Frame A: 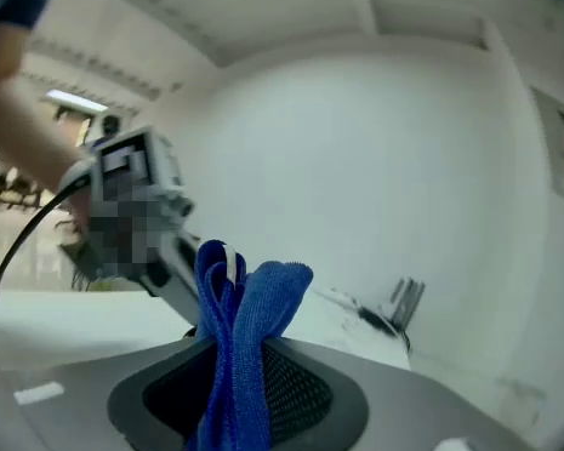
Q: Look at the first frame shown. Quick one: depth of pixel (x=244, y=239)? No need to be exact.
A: ~50 inches
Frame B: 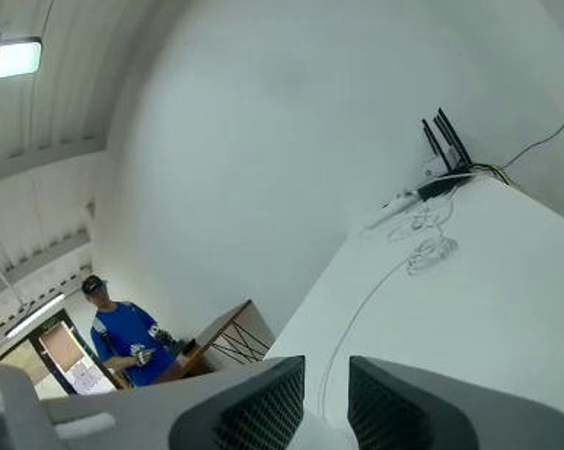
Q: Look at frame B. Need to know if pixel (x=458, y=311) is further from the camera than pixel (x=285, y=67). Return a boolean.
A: false
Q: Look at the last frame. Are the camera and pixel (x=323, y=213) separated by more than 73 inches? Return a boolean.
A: false
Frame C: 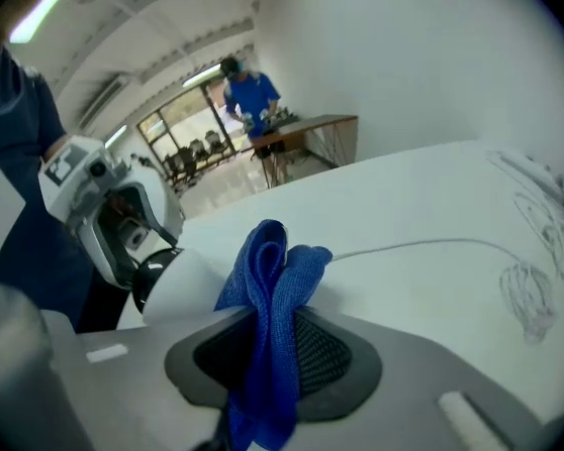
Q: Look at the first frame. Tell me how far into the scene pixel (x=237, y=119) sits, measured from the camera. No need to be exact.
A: ~59 inches
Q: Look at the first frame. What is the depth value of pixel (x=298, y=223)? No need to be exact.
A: ~44 inches
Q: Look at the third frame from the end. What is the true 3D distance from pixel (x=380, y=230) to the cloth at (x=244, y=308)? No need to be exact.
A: ~39 inches
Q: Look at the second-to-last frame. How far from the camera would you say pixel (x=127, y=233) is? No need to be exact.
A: ~85 inches
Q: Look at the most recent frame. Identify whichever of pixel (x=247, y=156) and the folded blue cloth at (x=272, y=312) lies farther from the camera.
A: pixel (x=247, y=156)
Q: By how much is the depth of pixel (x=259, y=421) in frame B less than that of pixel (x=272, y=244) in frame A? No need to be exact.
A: 44 inches
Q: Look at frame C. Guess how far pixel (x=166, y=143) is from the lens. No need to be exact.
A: ~134 inches
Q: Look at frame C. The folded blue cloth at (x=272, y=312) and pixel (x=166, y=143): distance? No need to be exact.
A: ~206 inches
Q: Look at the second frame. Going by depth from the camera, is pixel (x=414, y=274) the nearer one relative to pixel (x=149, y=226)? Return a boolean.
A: true
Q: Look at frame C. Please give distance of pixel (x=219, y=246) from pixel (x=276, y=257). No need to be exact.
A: ~7 inches
